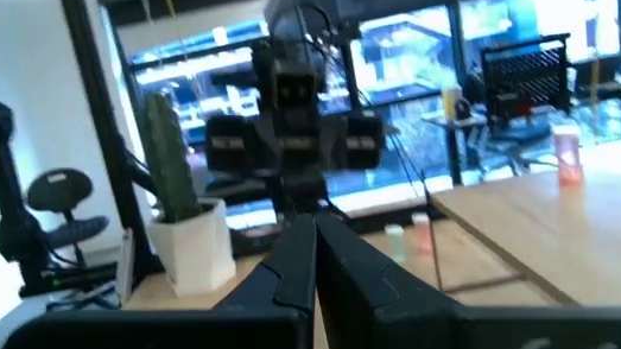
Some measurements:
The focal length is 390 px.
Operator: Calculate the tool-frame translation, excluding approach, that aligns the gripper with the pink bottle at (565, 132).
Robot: Right: 30.6 cm, down: 6.2 cm.
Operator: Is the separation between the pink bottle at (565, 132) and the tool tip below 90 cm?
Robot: Yes.
